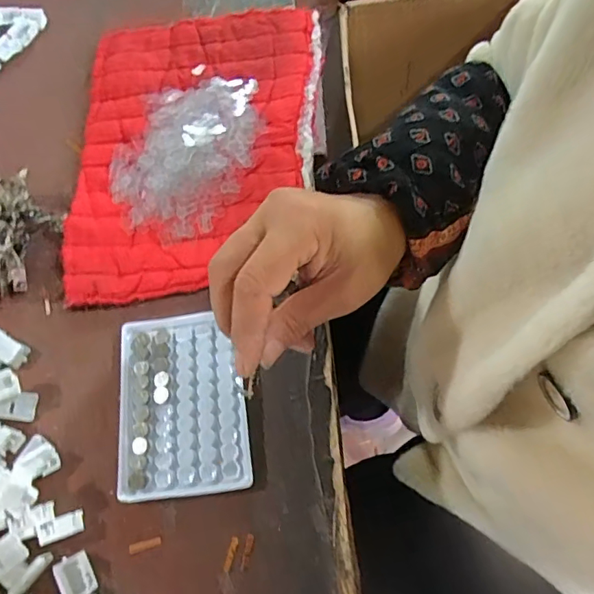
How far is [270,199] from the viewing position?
0.26 metres

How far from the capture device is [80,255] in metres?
0.42

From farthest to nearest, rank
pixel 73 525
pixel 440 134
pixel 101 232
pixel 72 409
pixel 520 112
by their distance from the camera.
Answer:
pixel 101 232, pixel 72 409, pixel 73 525, pixel 440 134, pixel 520 112

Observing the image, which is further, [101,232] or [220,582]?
[101,232]

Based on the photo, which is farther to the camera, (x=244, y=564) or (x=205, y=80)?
(x=205, y=80)

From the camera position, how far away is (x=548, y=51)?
23.7 centimetres

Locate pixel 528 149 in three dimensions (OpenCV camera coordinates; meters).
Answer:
(0.117, -0.074, 0.253)

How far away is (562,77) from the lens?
0.23 m

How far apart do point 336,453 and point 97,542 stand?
0.567 feet

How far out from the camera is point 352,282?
257 mm

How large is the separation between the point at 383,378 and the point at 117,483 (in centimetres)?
28.1

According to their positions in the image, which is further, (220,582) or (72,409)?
(72,409)

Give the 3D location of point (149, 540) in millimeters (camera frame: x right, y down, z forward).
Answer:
(-99, 164, 337)

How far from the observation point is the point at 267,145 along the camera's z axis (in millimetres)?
449

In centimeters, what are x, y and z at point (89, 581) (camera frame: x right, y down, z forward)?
(-13.6, 18.6, 32.8)

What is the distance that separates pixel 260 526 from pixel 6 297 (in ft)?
0.93

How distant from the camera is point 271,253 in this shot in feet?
0.79

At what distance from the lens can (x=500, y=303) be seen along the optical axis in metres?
0.26

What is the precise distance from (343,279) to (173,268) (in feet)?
0.65

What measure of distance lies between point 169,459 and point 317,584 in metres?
0.13

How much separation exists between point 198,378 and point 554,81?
29.2 centimetres

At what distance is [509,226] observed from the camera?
0.25 metres

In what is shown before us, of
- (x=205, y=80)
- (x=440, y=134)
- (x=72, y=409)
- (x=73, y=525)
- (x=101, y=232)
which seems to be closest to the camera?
(x=440, y=134)
